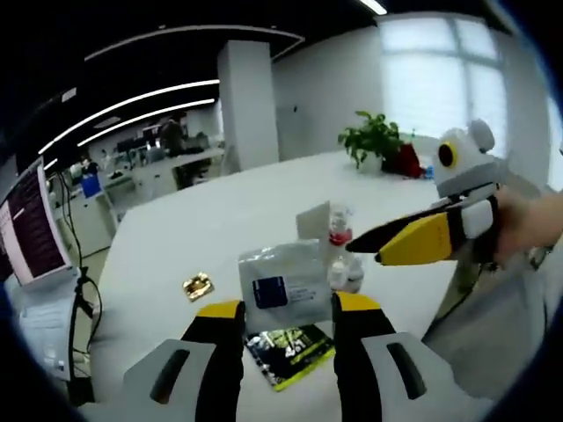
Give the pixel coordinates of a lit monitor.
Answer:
(32, 224)

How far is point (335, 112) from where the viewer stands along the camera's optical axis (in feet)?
8.462

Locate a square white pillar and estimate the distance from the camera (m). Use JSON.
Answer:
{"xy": [248, 100], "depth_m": 2.548}

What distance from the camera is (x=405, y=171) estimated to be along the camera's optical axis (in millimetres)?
886

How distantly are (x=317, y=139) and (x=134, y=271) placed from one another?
3.216 metres

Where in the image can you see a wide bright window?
(440,66)

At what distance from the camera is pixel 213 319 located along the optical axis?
7.5cm

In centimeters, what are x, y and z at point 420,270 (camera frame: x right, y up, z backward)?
(30.4, -13.7, -32.4)

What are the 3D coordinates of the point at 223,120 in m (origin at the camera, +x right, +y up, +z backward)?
(-1.080, 1.577, -2.890)

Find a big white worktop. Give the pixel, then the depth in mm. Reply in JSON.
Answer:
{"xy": [212, 221], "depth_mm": 621}

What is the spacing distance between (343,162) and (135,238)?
50.92 inches

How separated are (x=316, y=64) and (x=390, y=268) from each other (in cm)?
335.5

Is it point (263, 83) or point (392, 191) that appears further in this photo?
point (263, 83)

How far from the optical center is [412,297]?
270mm

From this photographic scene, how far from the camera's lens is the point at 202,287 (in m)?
0.354

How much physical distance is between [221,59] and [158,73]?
1.692 m

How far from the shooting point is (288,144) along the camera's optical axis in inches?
147.25

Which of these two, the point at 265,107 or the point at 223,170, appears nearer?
the point at 223,170

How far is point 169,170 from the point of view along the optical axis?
6.410 ft

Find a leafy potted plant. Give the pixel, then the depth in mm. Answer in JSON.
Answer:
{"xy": [374, 141], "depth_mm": 839}

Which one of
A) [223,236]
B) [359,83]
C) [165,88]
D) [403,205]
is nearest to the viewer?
[223,236]

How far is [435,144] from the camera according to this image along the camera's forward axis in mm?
1568
